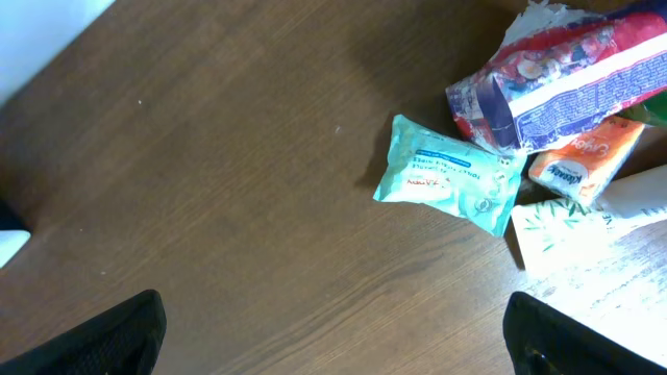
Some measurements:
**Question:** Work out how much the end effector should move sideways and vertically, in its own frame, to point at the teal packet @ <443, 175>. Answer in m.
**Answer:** Right: 0.100m, then down: 0.046m.

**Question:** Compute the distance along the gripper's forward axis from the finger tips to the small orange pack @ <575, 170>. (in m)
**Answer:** Approximately 0.190m.

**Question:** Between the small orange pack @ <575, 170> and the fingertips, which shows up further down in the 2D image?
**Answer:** The fingertips.

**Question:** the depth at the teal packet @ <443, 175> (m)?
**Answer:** Approximately 0.304m.

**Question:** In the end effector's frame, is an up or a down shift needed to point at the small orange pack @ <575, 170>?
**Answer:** Down.

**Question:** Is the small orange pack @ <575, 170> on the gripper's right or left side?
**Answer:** Right.

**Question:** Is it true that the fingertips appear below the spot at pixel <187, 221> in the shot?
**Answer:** Yes.

